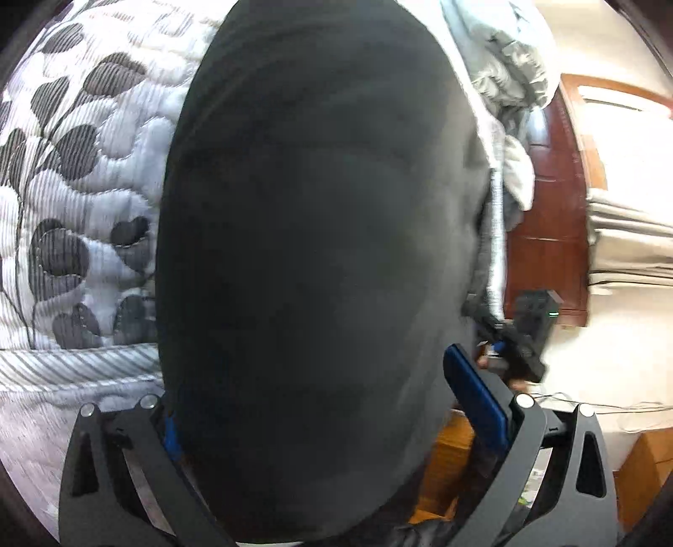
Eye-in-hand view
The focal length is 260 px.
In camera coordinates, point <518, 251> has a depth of one thousand one hundred sixty-five millimetres.
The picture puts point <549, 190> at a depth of one thousand nineteen millimetres.
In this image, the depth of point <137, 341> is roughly eighty-six millimetres.
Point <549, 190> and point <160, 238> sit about one thousand six hundred twenty-four millimetres from each other.
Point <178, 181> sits seventy-three millimetres from the camera.
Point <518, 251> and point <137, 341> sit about one thousand five hundred thirty-six millimetres from each other.
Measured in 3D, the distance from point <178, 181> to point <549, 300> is four hundred twelve millimetres.
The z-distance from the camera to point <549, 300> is two hundred seventy-five millimetres.
